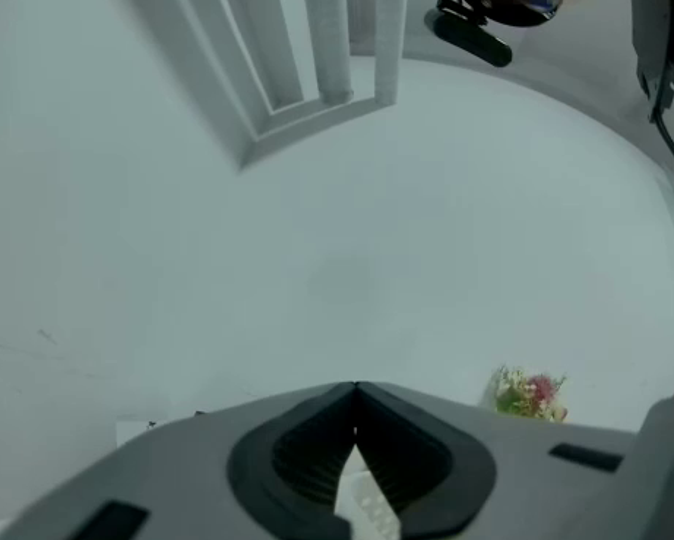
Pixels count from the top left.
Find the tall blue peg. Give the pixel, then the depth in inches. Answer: I don't see the tall blue peg anywhere in the frame.
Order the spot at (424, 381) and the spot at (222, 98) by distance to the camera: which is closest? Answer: For the spot at (424, 381) versus the spot at (222, 98), closer to the camera is the spot at (424, 381).
